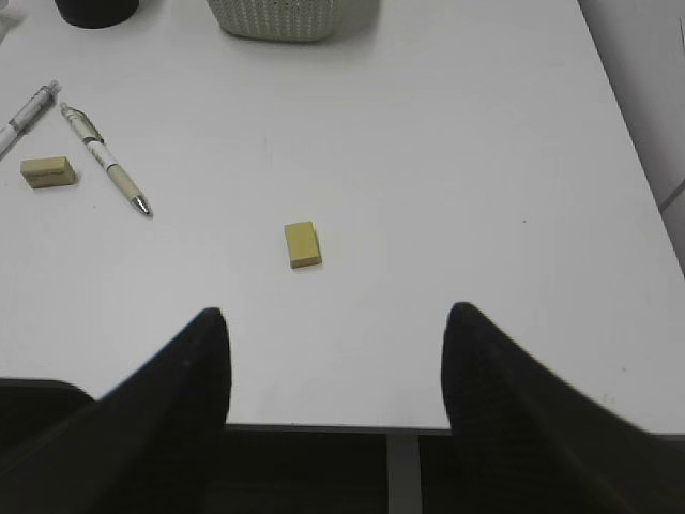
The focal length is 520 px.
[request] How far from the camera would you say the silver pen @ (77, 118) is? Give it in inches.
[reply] 17.4 in.
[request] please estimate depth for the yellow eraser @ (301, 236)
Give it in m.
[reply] 0.382 m.
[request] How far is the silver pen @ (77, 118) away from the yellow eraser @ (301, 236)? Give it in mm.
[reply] 223 mm.
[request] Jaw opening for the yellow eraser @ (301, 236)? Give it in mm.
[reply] 21 mm.
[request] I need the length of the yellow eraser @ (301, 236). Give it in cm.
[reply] 3.4 cm.
